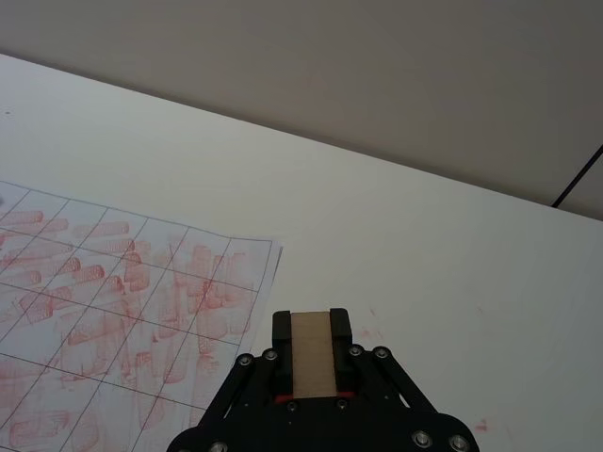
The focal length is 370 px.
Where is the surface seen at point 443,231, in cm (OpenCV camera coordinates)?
(11.4, 0.4, 29.5)

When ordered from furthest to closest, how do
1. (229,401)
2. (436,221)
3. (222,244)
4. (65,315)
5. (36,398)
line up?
(436,221)
(222,244)
(65,315)
(36,398)
(229,401)

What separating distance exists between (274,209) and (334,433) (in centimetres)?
21.1

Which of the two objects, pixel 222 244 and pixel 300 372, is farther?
pixel 222 244

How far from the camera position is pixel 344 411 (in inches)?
4.16

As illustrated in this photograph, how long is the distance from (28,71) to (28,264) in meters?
0.257

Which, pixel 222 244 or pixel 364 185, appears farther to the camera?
pixel 364 185

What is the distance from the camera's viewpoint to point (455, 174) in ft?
1.105

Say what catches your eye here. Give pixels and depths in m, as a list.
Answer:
- white table (424, 255): 0.281 m
- stamp (311, 351): 0.150 m

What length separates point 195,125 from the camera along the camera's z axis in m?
0.353

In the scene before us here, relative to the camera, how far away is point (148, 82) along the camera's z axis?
372mm

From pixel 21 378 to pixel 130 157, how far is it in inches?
7.31

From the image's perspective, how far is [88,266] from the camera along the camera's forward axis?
0.811ft

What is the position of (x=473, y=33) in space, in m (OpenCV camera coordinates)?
(0.119, -0.132, 0.252)

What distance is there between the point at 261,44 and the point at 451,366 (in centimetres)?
28.1

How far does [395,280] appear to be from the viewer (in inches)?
10.45

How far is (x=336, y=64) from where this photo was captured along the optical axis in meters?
0.299

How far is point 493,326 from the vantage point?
24.8 centimetres
